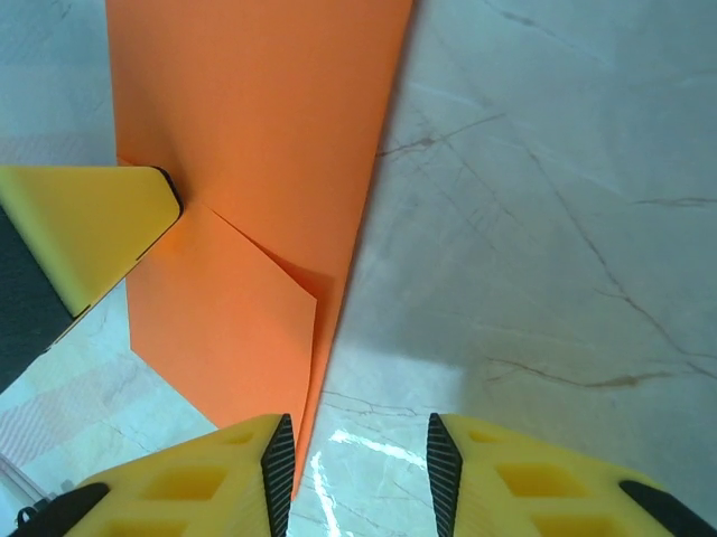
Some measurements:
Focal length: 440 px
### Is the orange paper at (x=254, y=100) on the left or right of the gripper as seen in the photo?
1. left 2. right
1. left

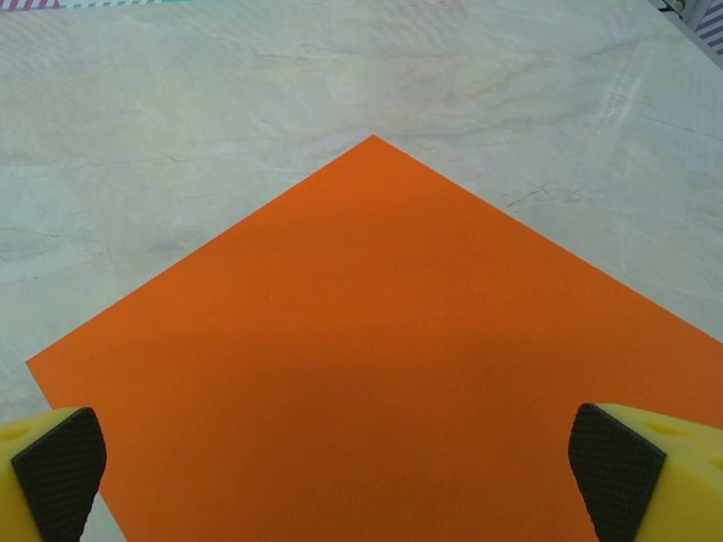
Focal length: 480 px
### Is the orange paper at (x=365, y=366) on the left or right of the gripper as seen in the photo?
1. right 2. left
1. right

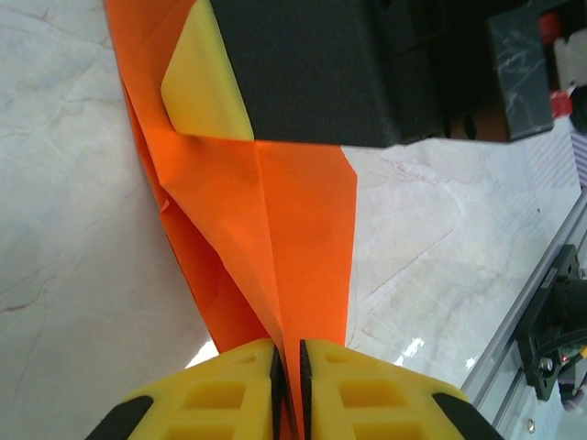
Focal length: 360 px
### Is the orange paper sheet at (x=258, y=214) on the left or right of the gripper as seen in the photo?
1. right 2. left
2. left

